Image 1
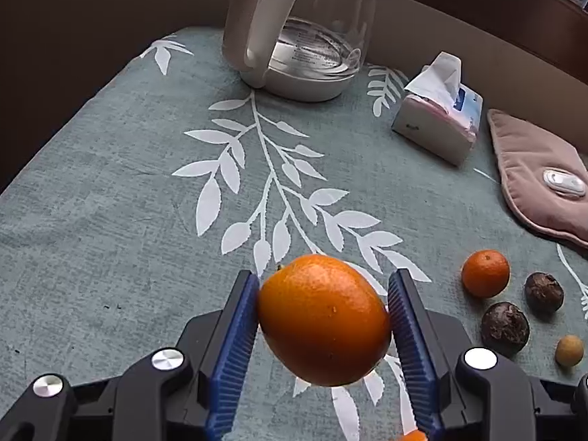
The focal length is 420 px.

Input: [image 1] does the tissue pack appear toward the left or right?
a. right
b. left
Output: a
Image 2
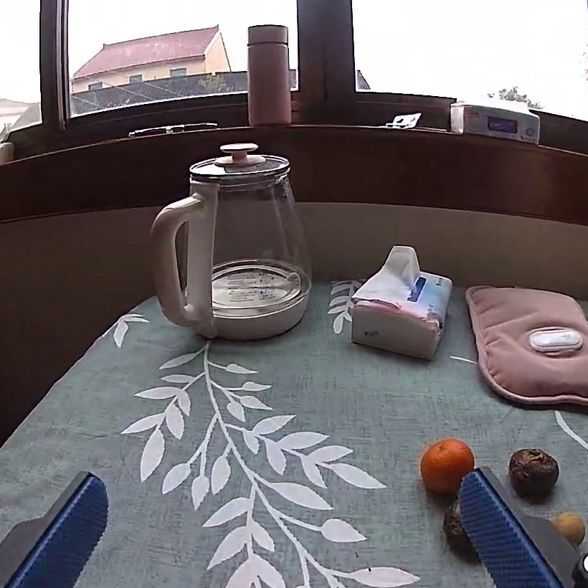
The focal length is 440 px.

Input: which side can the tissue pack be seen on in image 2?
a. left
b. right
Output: b
